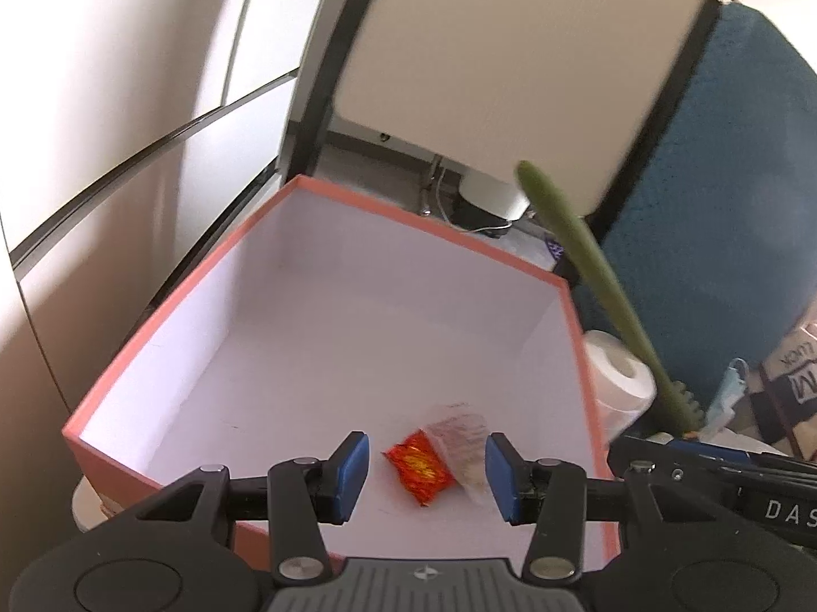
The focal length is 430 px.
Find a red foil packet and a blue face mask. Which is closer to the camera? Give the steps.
Red foil packet: pixel (424, 474), depth ≈ 32.9 cm
Blue face mask: pixel (733, 387), depth ≈ 43.9 cm
Compare the depths: 32.9 < 43.9
Closer to the camera: red foil packet
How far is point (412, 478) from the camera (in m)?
0.33
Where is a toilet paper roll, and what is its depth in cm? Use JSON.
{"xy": [622, 379], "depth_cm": 38.5}
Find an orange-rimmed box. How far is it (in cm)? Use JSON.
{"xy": [342, 311], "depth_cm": 45.2}
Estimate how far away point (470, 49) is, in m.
0.34
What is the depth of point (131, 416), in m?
0.21
